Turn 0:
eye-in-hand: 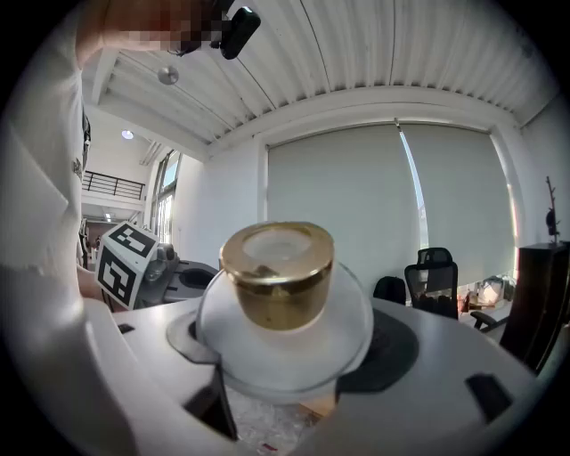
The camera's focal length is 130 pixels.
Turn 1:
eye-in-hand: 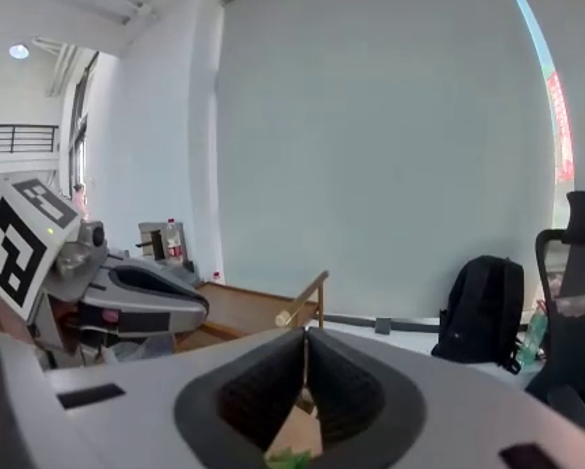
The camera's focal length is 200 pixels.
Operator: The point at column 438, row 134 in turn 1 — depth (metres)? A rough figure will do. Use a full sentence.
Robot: Seen from the camera, the point at column 438, row 134 in turn 1 lies at a depth of 0.7 m.
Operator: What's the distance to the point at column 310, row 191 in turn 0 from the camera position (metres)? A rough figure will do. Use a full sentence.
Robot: Seen from the camera, the point at column 310, row 191 in turn 0 lies at a depth of 1.6 m.
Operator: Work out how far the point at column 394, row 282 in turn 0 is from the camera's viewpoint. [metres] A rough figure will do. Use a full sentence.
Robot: The estimated depth of the point at column 394, row 282 in turn 0 from the camera is 1.0 m.
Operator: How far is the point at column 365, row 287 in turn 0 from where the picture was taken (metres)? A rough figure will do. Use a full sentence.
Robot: The picture puts the point at column 365, row 287 in turn 0 at a depth of 1.3 m.
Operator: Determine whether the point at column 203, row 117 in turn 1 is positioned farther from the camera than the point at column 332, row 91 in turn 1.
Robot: yes
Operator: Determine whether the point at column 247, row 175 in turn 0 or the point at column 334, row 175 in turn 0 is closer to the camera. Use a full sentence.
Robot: Of the point at column 247, row 175 in turn 0 and the point at column 334, row 175 in turn 0, the shallower in depth is the point at column 334, row 175 in turn 0.
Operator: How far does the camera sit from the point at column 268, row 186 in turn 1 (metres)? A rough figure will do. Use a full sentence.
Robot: The distance from the camera to the point at column 268, row 186 in turn 1 comes out to 1.1 m.
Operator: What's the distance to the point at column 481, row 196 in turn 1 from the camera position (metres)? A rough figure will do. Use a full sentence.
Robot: In camera coordinates, the point at column 481, row 196 in turn 1 has a depth of 0.7 m.
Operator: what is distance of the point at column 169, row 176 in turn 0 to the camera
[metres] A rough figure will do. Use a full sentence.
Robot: From the lens, the point at column 169, row 176 in turn 0 is about 4.0 m away.
